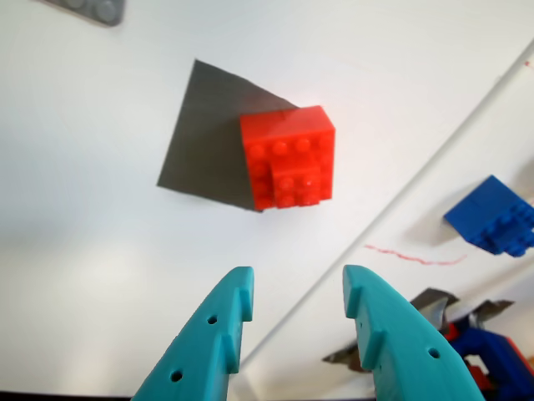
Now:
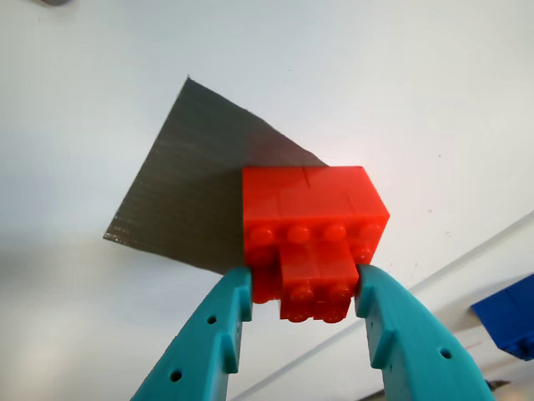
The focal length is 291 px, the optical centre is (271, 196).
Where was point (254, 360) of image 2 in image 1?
[278, 290]
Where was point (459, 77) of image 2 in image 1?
[370, 29]
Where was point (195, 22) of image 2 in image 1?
[196, 23]
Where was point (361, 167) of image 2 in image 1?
[320, 105]
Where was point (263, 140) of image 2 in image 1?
[250, 94]
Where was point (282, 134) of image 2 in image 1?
[262, 88]
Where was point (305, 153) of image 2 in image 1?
[281, 100]
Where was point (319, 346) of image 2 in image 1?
[328, 270]
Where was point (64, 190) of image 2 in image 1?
[127, 151]
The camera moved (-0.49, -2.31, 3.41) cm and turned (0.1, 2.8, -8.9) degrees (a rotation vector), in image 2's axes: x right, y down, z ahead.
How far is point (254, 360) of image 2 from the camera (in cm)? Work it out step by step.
In image 1: (278, 290)
Lens distortion: small
Corrected for the turn = (278, 290) rotated by (-0.1, -2.8, 8.9) degrees = (249, 290)
Disparity in y = 290 - 360 = -70 px
Pixels from centre = 290 - 196 = 94 px
Depth = (focal length * move down - pixels from centre * move ahead) / disparity = (291 * (-2.31) - 94 * 3.41) / (-70) = (-672.21 - 320.54) / (-70) = -992.75 / (-70) = 14.2 cm
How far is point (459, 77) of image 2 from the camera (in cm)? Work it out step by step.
In image 1: (370, 29)
Lens distortion: small
Corrected for the turn = (370, 29) rotated by (-0.1, -2.8, 8.9) degrees = (378, 48)
Disparity in x = 378 - 459 = -81 px
Pixels from centre = 378 - 271 = 107 px
Depth = (focal length * move right - pixels from centre * move ahead) / disparity = (291 * (-0.49) - 107 * 3.41) / (-81) = (-142.59 - 364.87) / (-81) = -507.46 / (-81) = 6.3 cm
